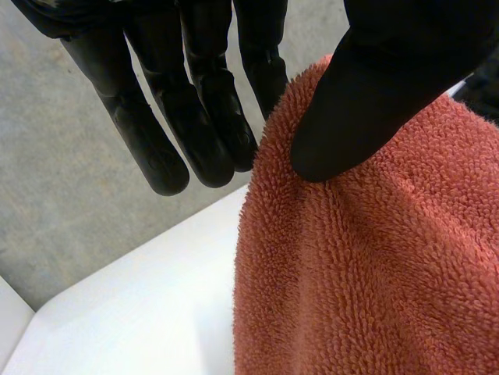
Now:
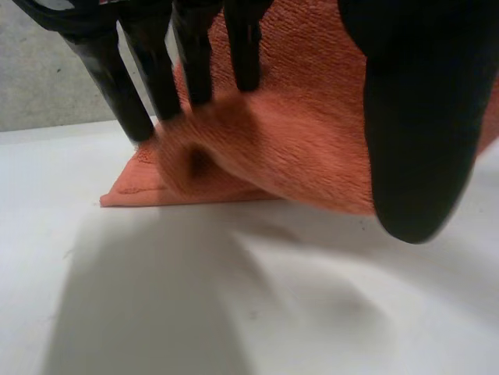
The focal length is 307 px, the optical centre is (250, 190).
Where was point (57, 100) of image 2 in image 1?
[166, 207]
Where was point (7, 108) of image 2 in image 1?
[134, 228]
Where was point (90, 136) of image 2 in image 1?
[210, 232]
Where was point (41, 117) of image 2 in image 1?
[159, 225]
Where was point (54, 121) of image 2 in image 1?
[169, 224]
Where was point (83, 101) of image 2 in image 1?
[185, 200]
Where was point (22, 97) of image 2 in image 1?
[142, 216]
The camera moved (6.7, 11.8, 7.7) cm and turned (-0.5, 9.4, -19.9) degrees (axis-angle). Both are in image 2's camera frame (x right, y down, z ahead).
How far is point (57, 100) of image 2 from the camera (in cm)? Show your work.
Same point in image 1: (166, 207)
Lens distortion: small
With the camera's turn undone = (166, 207) rotated by (0.5, -9.4, 19.9) degrees = (109, 165)
Shift in y = 165 - 100 = 65 px
Pixels from centre = 165 - 190 = -25 px
Depth = (focal length * move down - pixels from centre * move ahead) / shift = (307 * 11.8 - (-25) * 7.7) / 65 = (3622.6 - (-192.5)) / 65 = 3815.1 / 65 = 58.7 cm
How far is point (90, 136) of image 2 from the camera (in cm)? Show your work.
Same point in image 1: (210, 232)
Lens distortion: small
With the camera's turn undone = (210, 232) rotated by (0.5, -9.4, 19.9) degrees = (146, 205)
Shift in y = 205 - 136 = 69 px
Pixels from centre = 205 - 190 = 15 px
Depth = (focal length * move down - pixels from centre * move ahead) / shift = (307 * 11.8 - 15 * 7.7) / 69 = (3622.6 - 115.5) / 69 = 3507.1 / 69 = 50.8 cm
